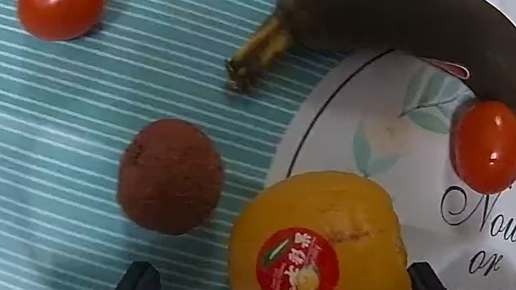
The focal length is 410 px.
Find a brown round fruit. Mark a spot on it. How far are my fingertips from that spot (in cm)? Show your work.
Where the fingertips would meet: at (274, 270), depth ≈ 13.1 cm
Brown round fruit: at (170, 175), depth ≈ 10.2 cm
Forward = object depth - fingertip depth = 10.2 - 13.1 = -2.9 cm
Right of the fingertips ≈ -2.6 cm
Down from the fingertips ≈ -3.2 cm
Distance = √(forward² + right² + down²) = √((-2.9)² + (-2.6)² + (-3.2)²) = 5.0 cm
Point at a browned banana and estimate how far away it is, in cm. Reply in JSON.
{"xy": [411, 11], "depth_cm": 13.0}
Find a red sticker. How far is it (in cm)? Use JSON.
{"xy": [317, 262], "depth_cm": 8.7}
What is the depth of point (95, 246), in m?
0.12
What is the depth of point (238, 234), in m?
0.10
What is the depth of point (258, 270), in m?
0.09
